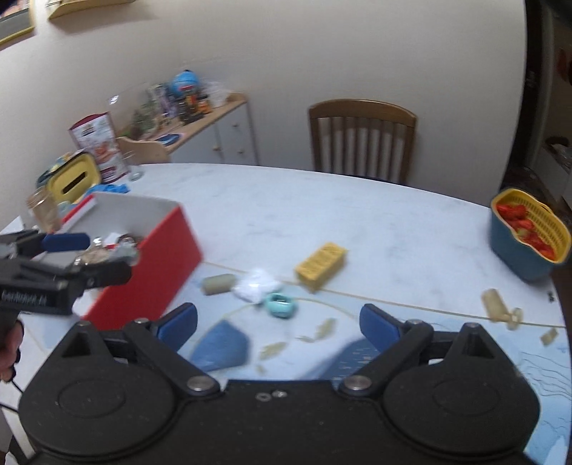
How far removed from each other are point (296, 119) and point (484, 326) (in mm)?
1139

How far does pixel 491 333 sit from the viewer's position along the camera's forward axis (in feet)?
0.854

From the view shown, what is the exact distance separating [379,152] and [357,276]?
88.3cm

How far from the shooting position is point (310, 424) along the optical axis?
0.044m

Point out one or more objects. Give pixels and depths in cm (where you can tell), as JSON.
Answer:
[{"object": "snack bag", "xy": [102, 147], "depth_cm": 64.6}, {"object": "thin cord", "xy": [393, 304]}, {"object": "yellow tissue holder", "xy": [73, 181], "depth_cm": 59.0}, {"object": "glass jar", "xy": [45, 209]}]

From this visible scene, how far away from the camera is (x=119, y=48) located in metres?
0.723

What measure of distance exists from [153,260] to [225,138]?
2.819 feet

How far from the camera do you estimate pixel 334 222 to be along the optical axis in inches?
17.85

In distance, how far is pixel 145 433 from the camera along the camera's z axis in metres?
0.036

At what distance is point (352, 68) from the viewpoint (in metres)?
0.899

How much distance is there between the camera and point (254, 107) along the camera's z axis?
1.171 m

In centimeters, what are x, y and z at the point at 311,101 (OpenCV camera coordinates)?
(14.1, -63.6, 106.6)

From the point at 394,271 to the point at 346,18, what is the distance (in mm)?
1015

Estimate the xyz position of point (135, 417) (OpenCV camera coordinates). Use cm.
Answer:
(-2.9, 3.5, 4.0)

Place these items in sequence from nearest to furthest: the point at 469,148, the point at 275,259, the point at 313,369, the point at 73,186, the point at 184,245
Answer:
the point at 313,369
the point at 184,245
the point at 275,259
the point at 73,186
the point at 469,148

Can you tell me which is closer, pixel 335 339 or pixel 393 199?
pixel 335 339

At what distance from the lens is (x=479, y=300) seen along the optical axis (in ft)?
0.982
